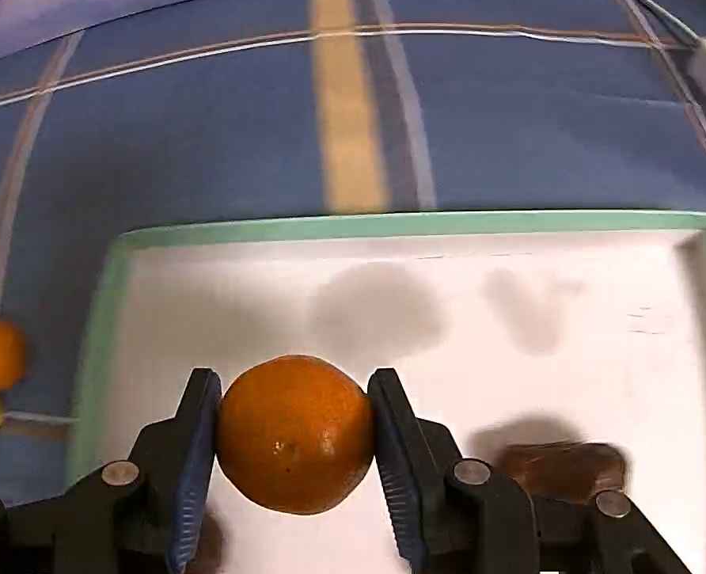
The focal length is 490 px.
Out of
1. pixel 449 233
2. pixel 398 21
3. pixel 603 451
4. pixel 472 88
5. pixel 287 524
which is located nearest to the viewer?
pixel 603 451

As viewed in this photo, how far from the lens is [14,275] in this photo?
220 millimetres

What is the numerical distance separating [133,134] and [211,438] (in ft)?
0.697

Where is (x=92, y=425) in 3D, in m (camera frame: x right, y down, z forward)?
(-0.104, 0.059, 0.172)

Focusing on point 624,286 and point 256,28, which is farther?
point 256,28

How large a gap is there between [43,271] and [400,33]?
0.815ft

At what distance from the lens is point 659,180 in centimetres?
22.2

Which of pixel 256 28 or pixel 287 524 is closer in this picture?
pixel 287 524

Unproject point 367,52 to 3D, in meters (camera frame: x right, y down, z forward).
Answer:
(0.011, -0.135, 0.258)

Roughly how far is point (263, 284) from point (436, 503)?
152 millimetres

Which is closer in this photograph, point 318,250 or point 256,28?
point 318,250

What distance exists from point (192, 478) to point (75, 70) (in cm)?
31.9

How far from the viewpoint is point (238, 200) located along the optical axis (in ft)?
0.738

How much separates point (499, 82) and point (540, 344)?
0.480 feet

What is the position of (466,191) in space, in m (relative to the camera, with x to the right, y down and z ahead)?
(0.054, -0.044, 0.221)

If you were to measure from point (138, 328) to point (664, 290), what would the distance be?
250 mm

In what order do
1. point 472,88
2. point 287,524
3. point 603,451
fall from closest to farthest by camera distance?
point 603,451, point 287,524, point 472,88

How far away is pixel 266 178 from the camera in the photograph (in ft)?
0.748

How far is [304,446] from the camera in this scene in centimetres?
9.6

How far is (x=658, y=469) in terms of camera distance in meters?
0.172

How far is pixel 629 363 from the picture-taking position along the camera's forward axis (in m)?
0.191

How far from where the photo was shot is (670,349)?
191mm

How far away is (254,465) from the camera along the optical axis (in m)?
0.097
